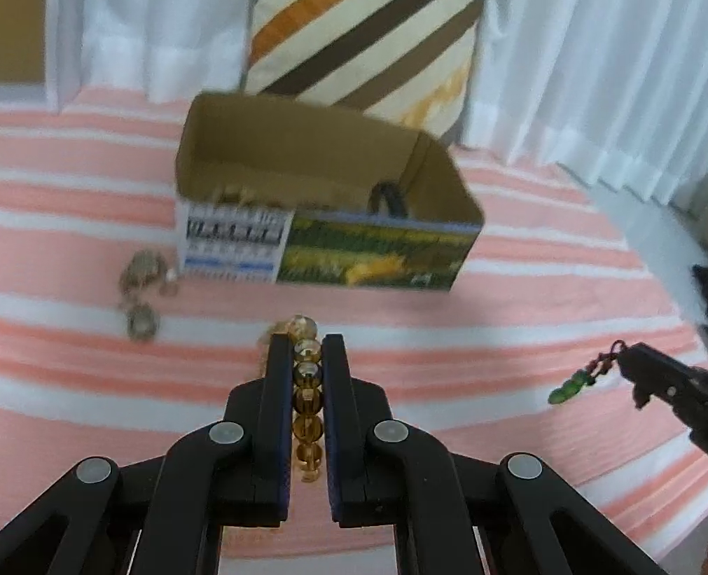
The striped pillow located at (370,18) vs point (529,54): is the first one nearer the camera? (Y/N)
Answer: Y
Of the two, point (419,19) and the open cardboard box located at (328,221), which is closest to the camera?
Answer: the open cardboard box located at (328,221)
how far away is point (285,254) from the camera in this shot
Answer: approx. 35.9 cm
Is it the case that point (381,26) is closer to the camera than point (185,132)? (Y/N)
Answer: N
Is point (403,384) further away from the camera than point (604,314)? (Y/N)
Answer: N
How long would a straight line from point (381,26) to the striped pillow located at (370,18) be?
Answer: approx. 2.2 cm
